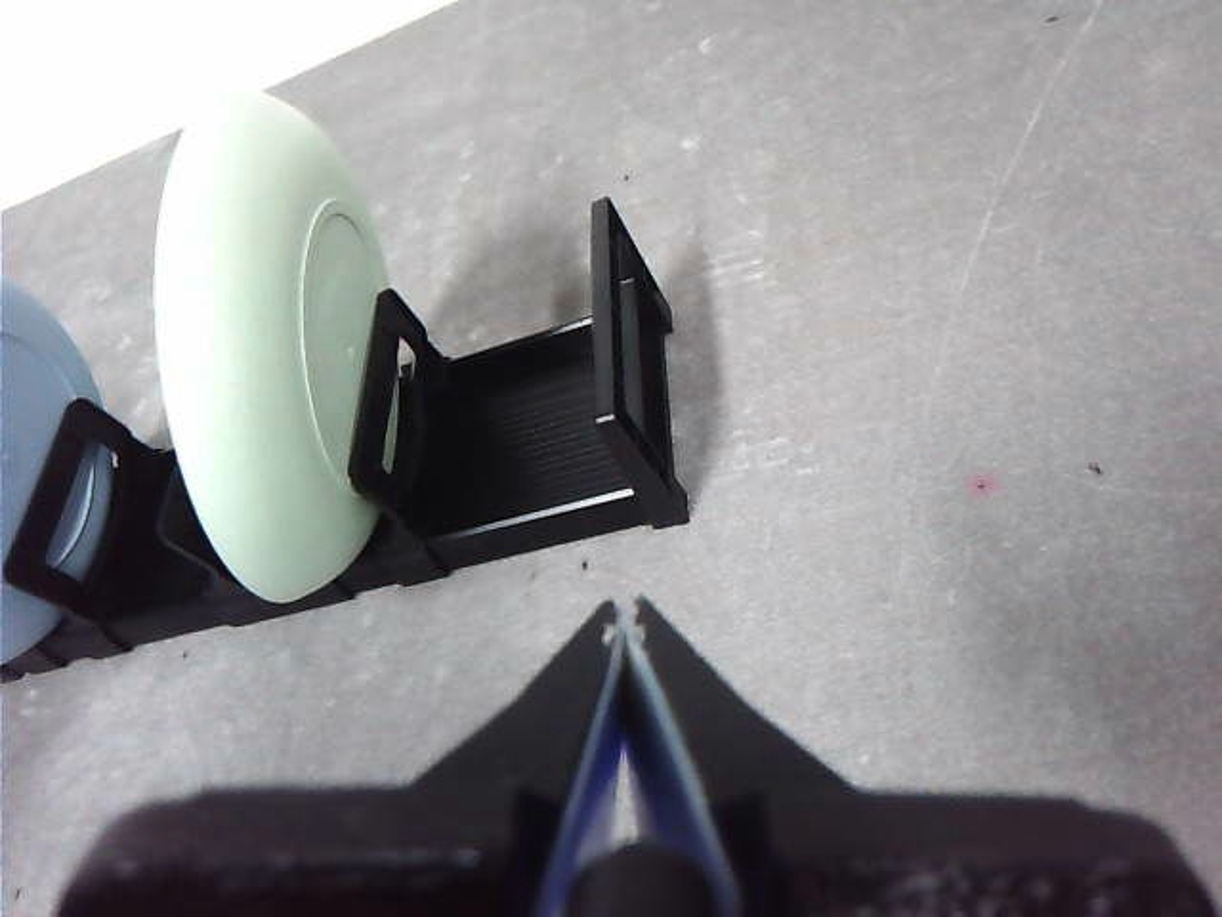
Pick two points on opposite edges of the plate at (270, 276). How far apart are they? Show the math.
Physical span ≈ 17.9 cm
Edges: (270, 98), (270, 598)
Span in the image = 598 - 98 = 500 px
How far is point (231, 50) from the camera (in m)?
0.721
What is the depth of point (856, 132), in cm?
43.2
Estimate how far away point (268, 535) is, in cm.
28.8
